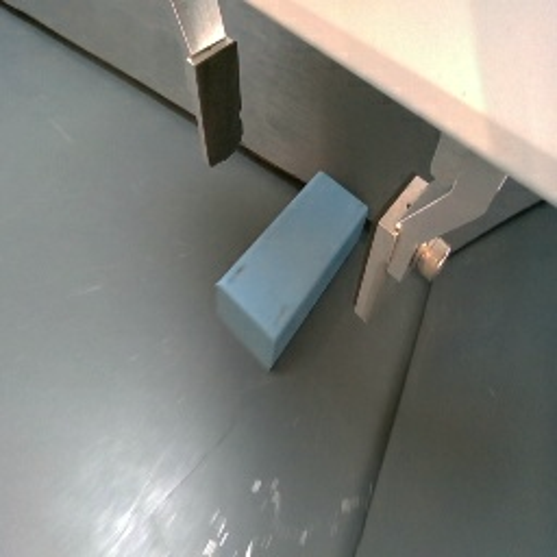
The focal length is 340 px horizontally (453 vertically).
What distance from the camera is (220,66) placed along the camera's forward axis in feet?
0.455

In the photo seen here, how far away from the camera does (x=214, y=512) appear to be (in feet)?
0.506

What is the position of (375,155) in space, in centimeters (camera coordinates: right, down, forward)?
(7.2, -6.4, 23.5)

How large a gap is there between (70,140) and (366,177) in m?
0.223

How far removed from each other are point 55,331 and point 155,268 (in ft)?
0.196

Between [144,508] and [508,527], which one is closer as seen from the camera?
[508,527]

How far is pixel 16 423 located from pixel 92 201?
116 mm

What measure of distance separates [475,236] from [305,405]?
0.460ft

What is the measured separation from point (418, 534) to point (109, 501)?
0.133 meters

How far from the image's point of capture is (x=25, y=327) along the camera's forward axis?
0.185 metres

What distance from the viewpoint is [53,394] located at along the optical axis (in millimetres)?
170

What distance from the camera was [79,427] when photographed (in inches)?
6.47

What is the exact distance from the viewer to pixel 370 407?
0.609 feet

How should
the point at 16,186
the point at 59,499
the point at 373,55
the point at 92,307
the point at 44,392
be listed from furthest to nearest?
the point at 16,186 → the point at 92,307 → the point at 44,392 → the point at 59,499 → the point at 373,55

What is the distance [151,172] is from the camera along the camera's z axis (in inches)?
9.87

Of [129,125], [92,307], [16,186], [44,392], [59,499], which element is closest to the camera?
[59,499]

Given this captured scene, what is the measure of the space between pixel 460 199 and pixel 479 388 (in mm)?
100

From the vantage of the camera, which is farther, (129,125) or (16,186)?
(129,125)

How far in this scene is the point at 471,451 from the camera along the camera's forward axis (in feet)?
0.471

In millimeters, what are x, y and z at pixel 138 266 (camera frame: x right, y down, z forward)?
(-83, -6, 211)

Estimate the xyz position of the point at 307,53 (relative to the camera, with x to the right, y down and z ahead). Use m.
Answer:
(0.026, -0.121, 0.242)

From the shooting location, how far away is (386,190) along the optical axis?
0.234 metres

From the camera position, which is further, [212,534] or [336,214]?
[336,214]
